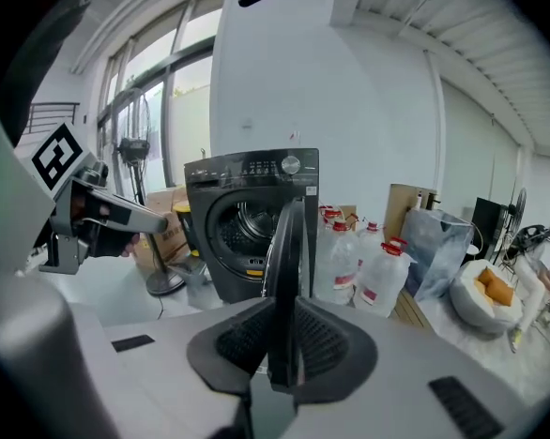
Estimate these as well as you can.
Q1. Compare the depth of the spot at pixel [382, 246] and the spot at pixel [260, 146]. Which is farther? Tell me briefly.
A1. the spot at pixel [260, 146]

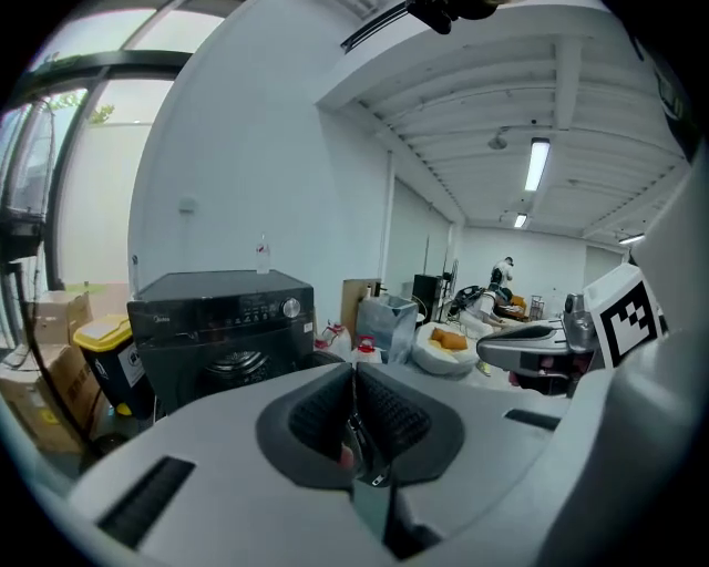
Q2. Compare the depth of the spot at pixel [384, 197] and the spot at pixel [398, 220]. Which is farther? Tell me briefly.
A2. the spot at pixel [398, 220]

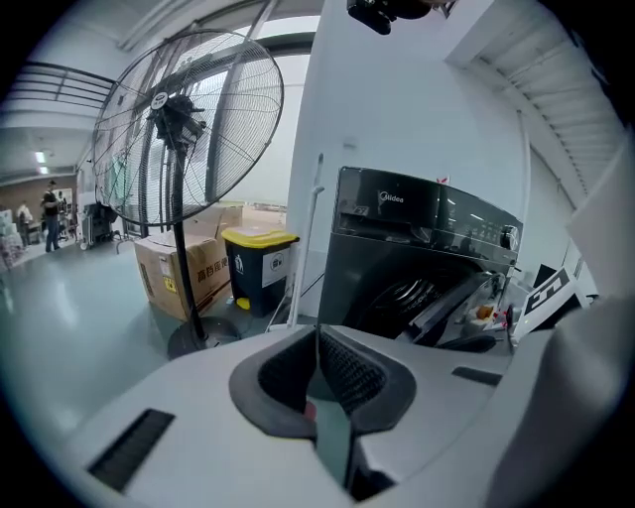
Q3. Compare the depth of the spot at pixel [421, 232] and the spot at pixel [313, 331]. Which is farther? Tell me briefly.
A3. the spot at pixel [421, 232]

